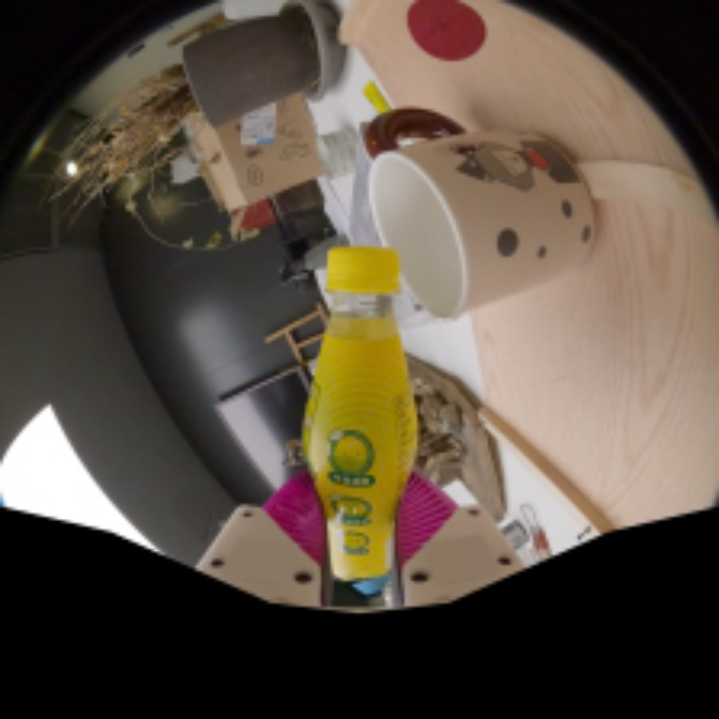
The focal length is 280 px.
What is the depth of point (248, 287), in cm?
218.0
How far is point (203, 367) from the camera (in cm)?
228.4
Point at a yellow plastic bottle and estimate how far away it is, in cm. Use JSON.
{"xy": [361, 418], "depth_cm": 10.3}
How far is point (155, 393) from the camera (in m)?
2.213
